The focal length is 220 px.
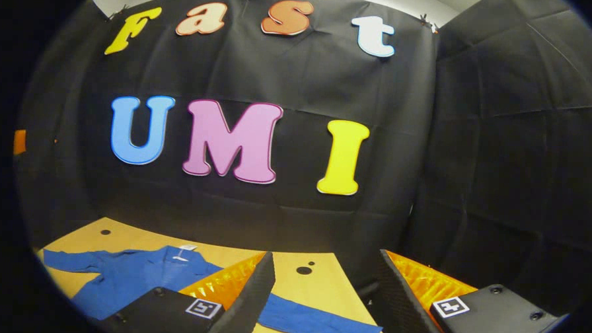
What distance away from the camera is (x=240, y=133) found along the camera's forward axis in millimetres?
715

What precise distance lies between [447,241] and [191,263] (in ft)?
2.844

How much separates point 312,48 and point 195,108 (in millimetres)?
505

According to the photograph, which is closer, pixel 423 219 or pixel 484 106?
pixel 484 106

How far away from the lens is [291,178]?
750 millimetres

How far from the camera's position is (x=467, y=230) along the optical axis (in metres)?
0.483

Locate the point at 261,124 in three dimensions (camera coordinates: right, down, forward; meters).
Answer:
(-0.120, -0.163, 0.716)

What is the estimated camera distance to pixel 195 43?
660 mm

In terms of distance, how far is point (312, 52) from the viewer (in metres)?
0.698

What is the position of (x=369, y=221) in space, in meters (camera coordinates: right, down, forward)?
(0.289, 0.250, 0.791)

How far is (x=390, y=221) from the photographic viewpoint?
0.793 meters

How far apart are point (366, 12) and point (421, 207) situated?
102.6 cm

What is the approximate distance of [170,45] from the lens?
2.127 ft

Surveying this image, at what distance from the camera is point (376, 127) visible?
2.473ft

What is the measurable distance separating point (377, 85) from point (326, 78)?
0.210 m

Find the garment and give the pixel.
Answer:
(127, 278)

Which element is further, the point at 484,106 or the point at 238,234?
the point at 238,234
